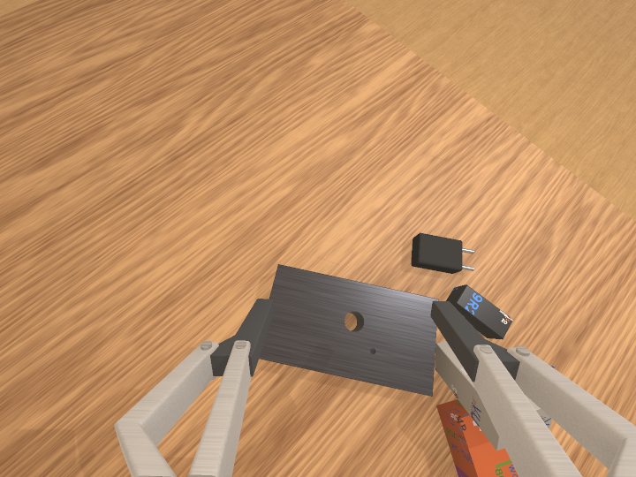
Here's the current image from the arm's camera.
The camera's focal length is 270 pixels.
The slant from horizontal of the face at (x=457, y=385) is 90°.
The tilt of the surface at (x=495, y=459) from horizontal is 0°.
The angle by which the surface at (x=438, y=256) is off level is 0°.
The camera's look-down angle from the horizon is 72°.
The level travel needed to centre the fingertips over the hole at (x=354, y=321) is 2 cm.
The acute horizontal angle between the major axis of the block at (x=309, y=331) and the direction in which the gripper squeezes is 11°.
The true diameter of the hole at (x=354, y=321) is 2 cm.
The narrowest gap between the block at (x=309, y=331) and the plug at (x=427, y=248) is 3 cm.
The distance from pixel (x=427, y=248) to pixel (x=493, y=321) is 9 cm.
